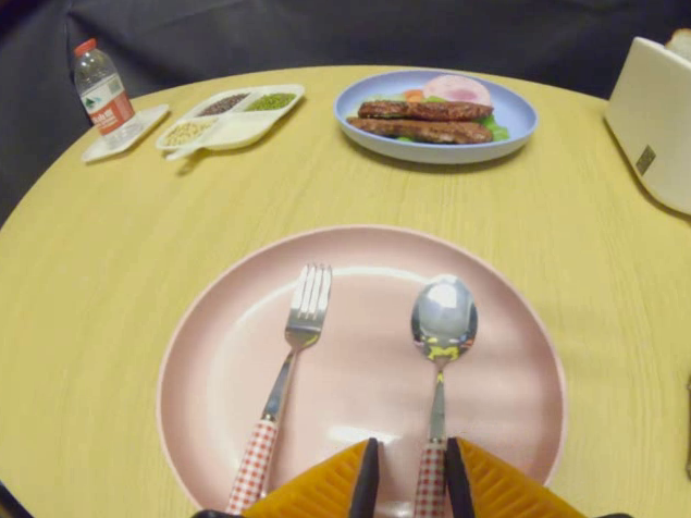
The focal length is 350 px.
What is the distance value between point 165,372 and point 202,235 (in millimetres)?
139

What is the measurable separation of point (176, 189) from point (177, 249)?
0.319 ft

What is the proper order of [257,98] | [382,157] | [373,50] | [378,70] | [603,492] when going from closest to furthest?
1. [603,492]
2. [382,157]
3. [257,98]
4. [378,70]
5. [373,50]

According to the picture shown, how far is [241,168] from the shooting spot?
1.045 feet

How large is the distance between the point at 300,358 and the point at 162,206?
23.0 cm

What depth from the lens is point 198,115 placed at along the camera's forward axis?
39.3 cm

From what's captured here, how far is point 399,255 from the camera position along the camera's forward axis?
0.204 meters

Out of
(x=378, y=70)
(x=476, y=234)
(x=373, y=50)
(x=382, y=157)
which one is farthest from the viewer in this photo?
(x=373, y=50)

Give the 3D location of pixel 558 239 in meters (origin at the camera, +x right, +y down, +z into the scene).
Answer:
(0.154, -0.020, 0.222)

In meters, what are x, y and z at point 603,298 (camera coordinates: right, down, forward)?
(0.166, 0.027, 0.183)

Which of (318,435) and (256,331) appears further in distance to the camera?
(256,331)

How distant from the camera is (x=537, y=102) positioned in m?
0.383

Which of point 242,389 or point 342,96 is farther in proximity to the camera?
point 342,96

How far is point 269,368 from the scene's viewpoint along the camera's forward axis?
173 mm

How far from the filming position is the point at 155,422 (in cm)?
16.1

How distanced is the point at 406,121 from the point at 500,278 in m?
0.198

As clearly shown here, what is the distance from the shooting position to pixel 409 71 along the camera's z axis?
0.372 meters

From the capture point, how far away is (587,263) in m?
0.205

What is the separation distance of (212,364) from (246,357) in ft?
0.067

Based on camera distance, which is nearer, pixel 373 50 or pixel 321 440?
pixel 321 440

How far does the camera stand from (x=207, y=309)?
18.2 cm

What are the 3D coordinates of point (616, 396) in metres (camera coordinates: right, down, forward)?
(0.145, 0.086, 0.135)

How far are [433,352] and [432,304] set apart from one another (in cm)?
3.0
